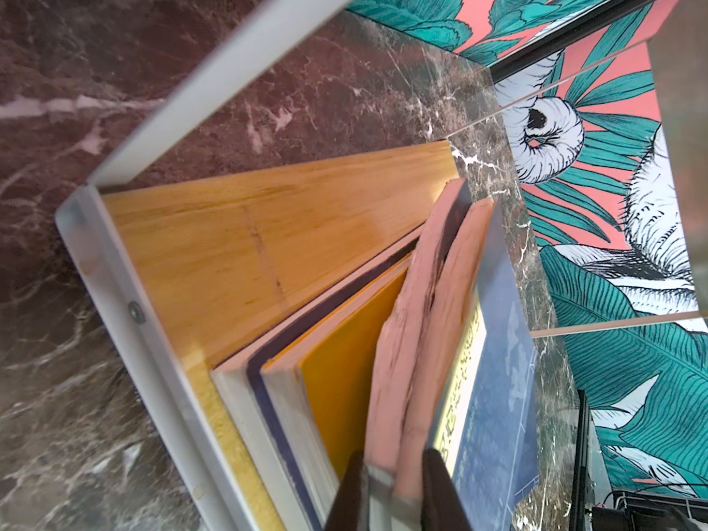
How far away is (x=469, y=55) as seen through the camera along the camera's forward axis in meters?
0.59

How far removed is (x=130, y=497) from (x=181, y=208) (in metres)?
0.10

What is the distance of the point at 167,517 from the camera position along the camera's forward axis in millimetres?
144

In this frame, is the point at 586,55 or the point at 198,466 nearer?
the point at 198,466

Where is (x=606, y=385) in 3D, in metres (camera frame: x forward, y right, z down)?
(0.757, 0.601, 0.266)

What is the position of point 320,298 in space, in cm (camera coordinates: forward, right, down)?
(15.8, -1.4, 1.4)

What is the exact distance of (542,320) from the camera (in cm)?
61.8

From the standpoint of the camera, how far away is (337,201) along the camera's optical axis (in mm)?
193

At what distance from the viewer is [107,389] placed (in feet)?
0.45

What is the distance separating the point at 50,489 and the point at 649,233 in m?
0.86

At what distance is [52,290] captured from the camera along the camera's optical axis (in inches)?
5.24

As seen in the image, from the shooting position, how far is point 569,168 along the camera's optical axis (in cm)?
68.1

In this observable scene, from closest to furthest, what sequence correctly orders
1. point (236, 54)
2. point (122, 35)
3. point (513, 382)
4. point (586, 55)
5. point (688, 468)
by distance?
point (236, 54) → point (122, 35) → point (513, 382) → point (586, 55) → point (688, 468)

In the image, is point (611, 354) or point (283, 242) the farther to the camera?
point (611, 354)

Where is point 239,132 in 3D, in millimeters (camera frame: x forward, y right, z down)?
(201, -61, -68)

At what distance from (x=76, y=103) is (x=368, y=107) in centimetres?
20.7

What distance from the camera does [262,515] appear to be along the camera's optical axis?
0.434 feet

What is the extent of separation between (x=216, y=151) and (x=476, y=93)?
506mm

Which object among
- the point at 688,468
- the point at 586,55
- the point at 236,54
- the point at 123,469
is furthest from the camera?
the point at 688,468

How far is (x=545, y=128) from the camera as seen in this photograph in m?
0.69

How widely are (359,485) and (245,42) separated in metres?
0.09

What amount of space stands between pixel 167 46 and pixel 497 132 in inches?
22.31
